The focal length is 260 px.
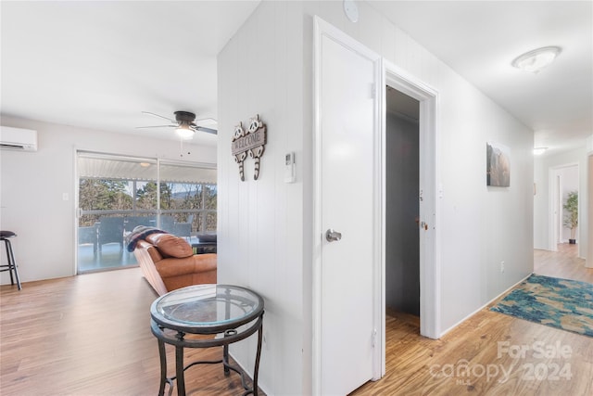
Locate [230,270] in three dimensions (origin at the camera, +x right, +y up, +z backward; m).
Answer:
(-0.51, -0.55, -2.02)

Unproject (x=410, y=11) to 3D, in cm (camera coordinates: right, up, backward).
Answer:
(73, 120, -171)

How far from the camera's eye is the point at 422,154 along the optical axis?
7.33 ft

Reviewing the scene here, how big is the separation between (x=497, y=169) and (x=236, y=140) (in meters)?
2.99

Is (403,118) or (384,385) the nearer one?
(384,385)

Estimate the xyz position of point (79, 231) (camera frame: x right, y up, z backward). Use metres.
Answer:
(-3.74, -0.57, -4.55)

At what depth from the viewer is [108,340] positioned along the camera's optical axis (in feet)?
7.35

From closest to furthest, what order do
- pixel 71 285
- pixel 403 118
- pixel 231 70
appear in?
pixel 231 70 → pixel 403 118 → pixel 71 285

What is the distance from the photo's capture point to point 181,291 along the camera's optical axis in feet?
5.53

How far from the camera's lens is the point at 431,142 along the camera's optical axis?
2.19 meters

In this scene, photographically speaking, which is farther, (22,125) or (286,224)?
(22,125)

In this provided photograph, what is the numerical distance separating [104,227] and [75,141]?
1.56 meters

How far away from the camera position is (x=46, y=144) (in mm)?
4148

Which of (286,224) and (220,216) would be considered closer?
(286,224)

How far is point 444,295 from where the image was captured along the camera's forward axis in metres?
2.28

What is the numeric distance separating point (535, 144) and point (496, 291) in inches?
156

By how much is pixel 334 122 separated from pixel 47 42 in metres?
2.33

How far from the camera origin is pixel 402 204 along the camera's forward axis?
2883 millimetres

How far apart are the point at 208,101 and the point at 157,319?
2.75 metres

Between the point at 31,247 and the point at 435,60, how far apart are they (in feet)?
19.1

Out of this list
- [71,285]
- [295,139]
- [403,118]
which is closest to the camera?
[295,139]

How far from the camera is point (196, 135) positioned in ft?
16.4

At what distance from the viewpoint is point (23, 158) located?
13.0 feet
